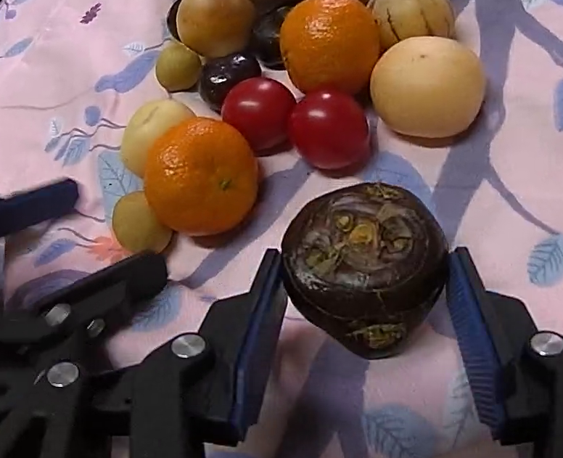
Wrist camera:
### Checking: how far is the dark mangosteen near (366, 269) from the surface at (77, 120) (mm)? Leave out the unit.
234

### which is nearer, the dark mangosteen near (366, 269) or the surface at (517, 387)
surface at (517, 387)

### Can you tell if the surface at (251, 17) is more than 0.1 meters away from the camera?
yes

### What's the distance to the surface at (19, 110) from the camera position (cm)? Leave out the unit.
31.2

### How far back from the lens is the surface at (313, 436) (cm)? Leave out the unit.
11.2

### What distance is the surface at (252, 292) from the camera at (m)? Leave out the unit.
0.107

